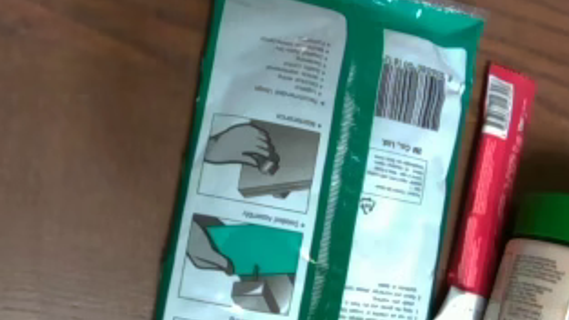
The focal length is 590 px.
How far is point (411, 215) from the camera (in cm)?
29.2
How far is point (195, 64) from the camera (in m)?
0.286
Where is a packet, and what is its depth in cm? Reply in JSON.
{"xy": [309, 262], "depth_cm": 27.5}
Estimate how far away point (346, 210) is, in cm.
28.0
